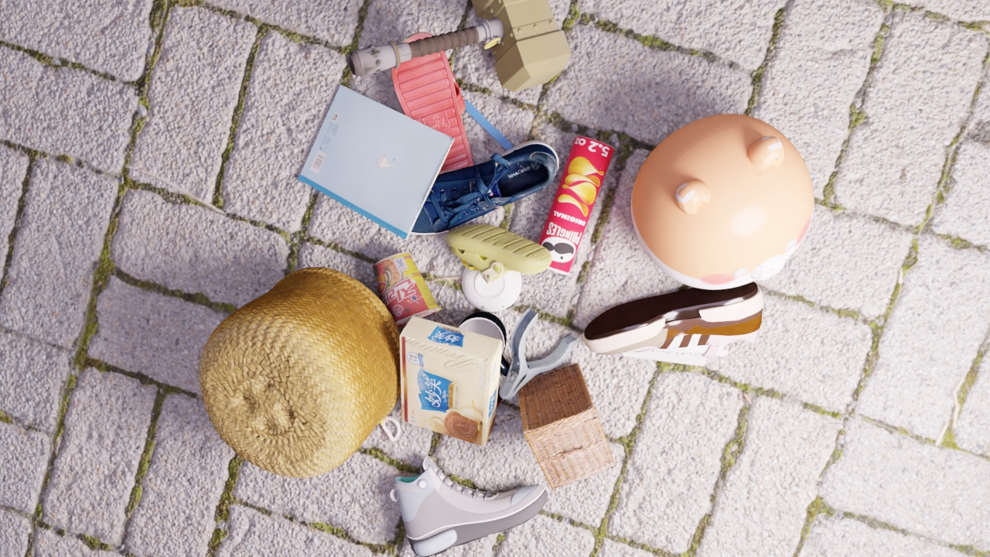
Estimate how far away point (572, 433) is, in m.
1.093
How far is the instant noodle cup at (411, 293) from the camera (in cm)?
120.2
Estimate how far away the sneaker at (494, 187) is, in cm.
114.7
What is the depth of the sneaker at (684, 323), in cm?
117.7
